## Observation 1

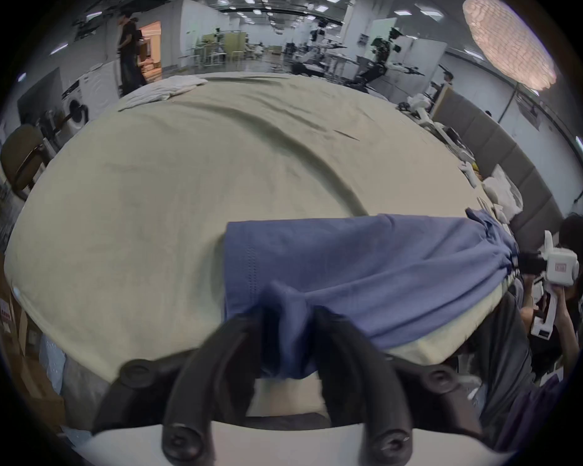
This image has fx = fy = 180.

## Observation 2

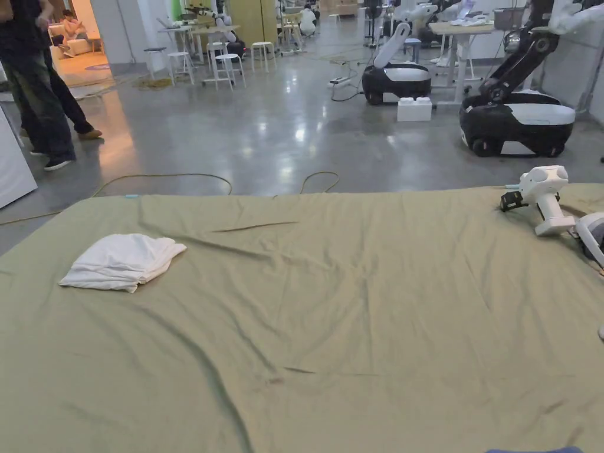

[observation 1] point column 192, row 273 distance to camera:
0.124 meters
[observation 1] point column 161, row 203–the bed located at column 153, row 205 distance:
0.010 meters
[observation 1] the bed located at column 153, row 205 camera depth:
0.147 meters
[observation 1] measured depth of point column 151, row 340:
0.089 meters
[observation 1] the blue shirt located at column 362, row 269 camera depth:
0.153 meters
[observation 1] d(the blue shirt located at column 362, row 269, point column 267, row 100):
0.410 meters
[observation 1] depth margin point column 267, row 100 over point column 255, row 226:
0.183 meters
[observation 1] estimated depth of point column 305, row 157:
0.226 meters
